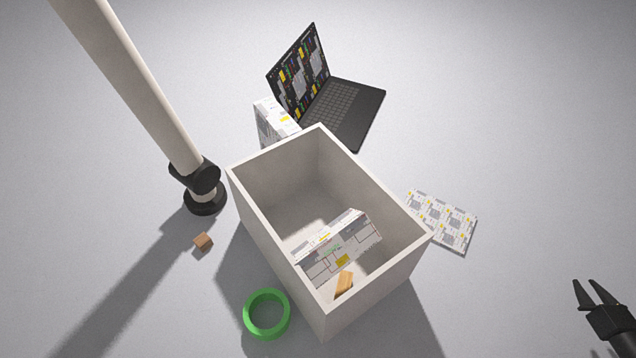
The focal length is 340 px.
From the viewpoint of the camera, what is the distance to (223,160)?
1043 mm

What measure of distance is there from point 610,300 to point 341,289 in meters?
0.528

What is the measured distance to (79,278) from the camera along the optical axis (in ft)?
2.652

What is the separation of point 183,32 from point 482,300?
153.0 centimetres

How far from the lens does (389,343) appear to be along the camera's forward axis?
2.397 feet

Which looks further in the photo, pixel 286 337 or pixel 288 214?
pixel 288 214

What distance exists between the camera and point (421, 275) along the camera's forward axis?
2.710ft

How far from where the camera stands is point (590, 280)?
69.6cm

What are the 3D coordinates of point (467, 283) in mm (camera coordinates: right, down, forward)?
(362, 252, 816)

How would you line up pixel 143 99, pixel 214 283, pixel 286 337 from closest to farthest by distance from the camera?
1. pixel 143 99
2. pixel 286 337
3. pixel 214 283

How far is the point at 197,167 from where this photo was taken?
80.3 cm

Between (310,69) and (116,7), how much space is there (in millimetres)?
1143

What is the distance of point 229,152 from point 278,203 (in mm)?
256

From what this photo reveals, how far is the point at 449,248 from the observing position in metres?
0.866

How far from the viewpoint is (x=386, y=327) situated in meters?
0.750

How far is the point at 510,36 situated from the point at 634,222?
963mm

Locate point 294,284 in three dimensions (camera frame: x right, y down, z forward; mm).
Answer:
(-46, 209, 667)

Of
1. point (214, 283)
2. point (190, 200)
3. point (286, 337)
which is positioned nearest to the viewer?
point (286, 337)

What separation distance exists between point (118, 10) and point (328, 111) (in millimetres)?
1220

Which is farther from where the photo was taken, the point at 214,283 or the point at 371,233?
the point at 214,283

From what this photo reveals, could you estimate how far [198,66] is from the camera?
1.342 m

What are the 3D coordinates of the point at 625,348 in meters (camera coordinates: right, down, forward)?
(0.532, 0.293, 0.583)

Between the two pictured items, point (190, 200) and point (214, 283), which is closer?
point (214, 283)
